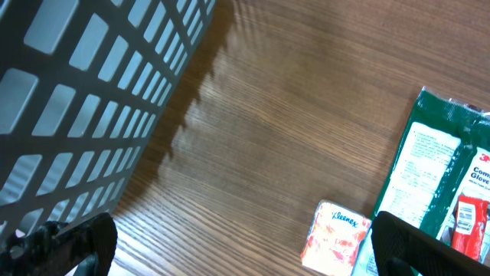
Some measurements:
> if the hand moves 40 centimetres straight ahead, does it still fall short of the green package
no
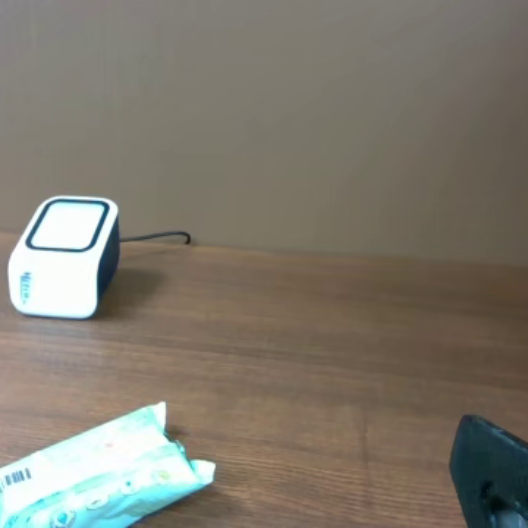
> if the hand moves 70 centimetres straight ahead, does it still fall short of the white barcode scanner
no
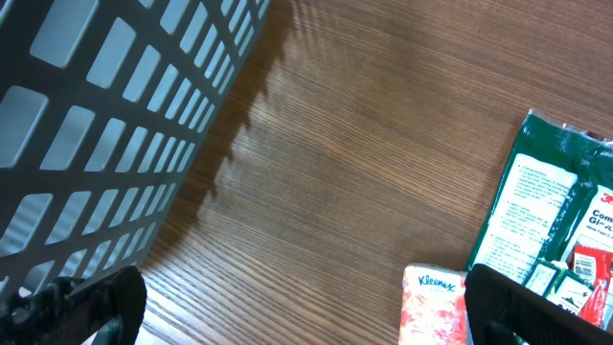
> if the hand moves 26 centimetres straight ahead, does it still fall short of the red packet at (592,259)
no
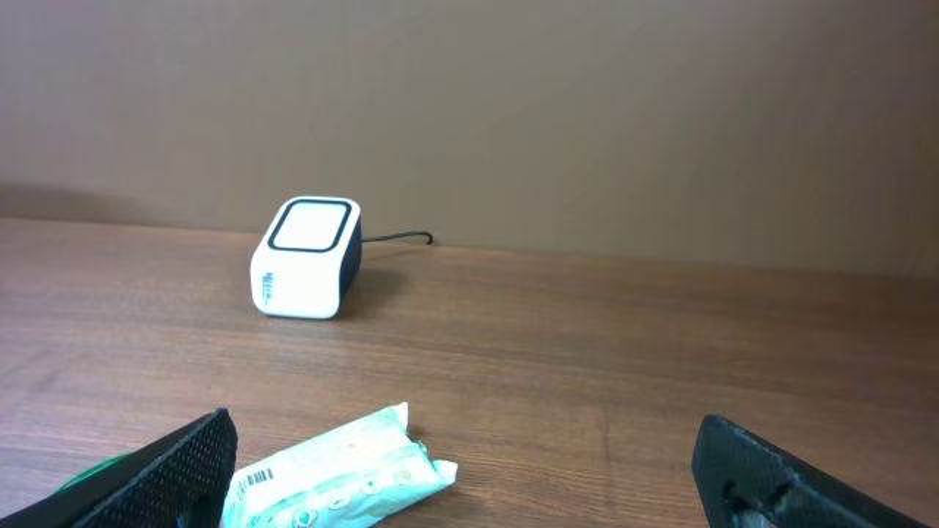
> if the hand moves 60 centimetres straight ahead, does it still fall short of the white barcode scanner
no
